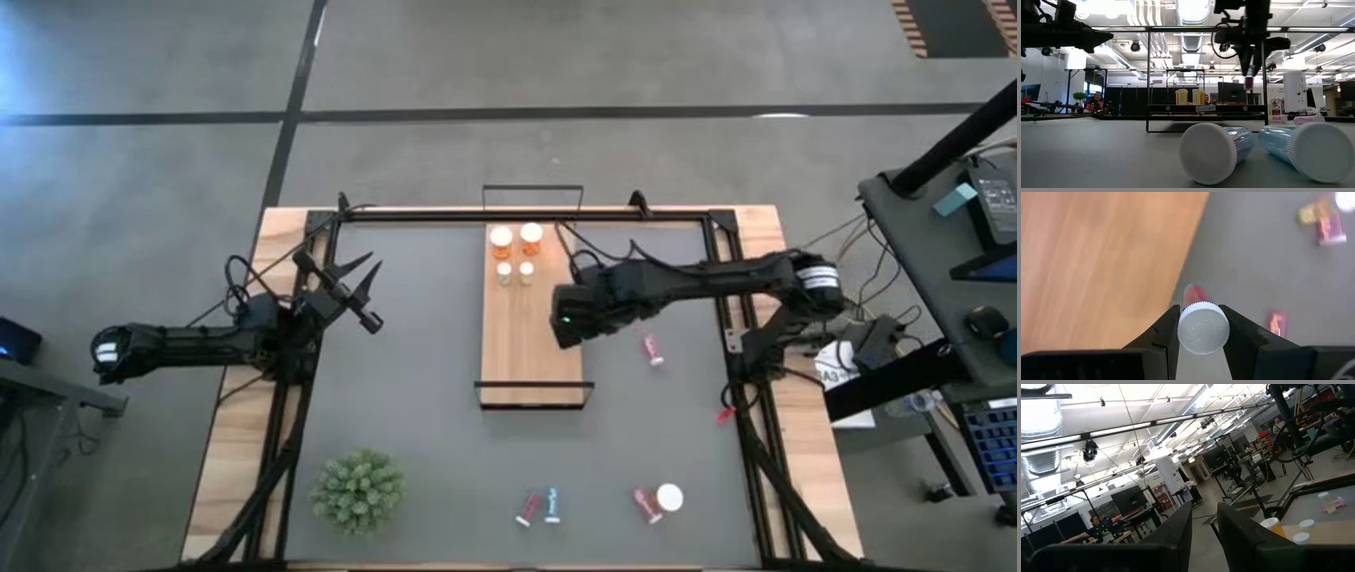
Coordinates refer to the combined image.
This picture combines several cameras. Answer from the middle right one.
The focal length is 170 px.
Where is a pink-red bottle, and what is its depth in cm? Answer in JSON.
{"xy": [1203, 328], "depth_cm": 8.2}
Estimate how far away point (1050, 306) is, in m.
0.179
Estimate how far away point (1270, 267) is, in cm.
23.3
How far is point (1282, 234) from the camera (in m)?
0.230
